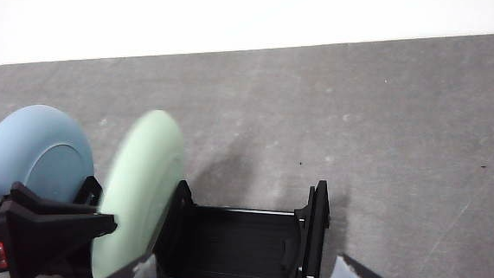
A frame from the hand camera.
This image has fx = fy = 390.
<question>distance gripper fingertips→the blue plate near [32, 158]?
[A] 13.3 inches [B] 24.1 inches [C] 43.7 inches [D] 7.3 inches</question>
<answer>[A]</answer>
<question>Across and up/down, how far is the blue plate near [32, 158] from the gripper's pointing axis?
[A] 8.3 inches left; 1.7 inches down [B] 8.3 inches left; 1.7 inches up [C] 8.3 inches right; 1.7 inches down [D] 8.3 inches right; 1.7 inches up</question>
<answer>[A]</answer>
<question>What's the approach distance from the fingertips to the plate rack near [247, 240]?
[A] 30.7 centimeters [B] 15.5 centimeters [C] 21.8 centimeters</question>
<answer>[A]</answer>
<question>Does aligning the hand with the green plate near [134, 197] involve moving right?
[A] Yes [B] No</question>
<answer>[B]</answer>
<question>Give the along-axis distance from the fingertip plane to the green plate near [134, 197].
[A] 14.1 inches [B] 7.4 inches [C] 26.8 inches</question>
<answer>[B]</answer>
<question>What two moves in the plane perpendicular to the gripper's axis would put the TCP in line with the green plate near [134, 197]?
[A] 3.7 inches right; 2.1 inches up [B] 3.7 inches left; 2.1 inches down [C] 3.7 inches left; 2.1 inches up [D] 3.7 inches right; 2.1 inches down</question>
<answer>[B]</answer>
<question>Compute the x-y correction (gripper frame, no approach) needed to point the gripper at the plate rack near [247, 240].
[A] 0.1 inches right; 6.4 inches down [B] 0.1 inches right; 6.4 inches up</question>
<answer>[A]</answer>
